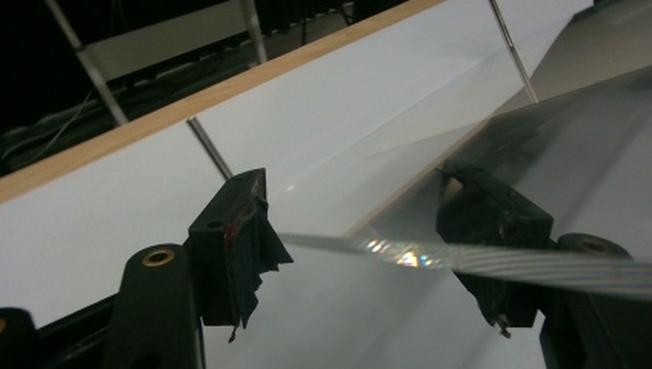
Prompt: What depth would a depth sensor at the camera report for the spot at <228, 352>?
(A) 3 inches (B) 6 inches
Response: B

Prompt: Where along the depth axis is the spot at <214, 289>, counting from the camera?
(A) 4 inches (B) 2 inches (C) 3 inches (D) 6 inches
Response: C

Prompt: Camera-to-spot at <322, 315> range?
(A) 1 inch (B) 2 inches (C) 6 inches (D) 4 inches
Response: C

Prompt: Which is farther out, the spot at <542, 180> or the spot at <179, 33>?
(A) the spot at <542, 180> (B) the spot at <179, 33>
Response: B

